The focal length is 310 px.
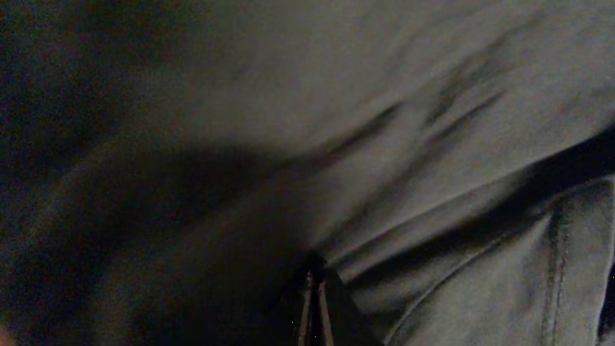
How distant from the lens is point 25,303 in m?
0.08

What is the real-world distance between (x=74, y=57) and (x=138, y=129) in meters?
0.03

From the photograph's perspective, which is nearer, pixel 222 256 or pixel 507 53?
pixel 222 256

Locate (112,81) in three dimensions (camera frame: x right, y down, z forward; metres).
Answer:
(-0.061, -0.029, 0.096)

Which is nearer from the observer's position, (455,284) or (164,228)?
(164,228)

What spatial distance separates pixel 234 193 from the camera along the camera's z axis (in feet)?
0.33

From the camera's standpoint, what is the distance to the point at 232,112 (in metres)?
0.10

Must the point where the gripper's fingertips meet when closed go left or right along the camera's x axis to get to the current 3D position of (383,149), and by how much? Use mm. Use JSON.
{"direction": "right", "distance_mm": 28}

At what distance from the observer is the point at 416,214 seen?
117 mm

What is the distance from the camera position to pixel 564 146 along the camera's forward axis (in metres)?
0.13

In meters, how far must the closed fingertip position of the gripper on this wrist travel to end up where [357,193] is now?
0.04

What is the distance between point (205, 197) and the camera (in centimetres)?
9.7

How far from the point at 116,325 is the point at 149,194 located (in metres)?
0.04

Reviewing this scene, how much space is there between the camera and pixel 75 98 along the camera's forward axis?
0.306 feet

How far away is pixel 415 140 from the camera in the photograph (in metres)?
0.12

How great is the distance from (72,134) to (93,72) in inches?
0.79

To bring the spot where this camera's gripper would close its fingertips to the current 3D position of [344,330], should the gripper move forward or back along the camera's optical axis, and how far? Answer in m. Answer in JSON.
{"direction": "back", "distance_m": 0.036}

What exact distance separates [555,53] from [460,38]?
4.4 cm

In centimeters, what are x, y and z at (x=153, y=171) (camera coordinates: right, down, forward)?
(-4.8, -0.1, 9.5)

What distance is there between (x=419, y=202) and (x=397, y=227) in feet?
0.04

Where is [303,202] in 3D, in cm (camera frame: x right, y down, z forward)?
(-0.2, 1.0, 10.4)

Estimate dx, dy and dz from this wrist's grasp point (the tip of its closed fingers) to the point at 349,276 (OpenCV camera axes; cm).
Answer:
(1.4, 0.2, 1.3)

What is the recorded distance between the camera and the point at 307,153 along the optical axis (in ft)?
0.35

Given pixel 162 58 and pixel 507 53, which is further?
pixel 507 53
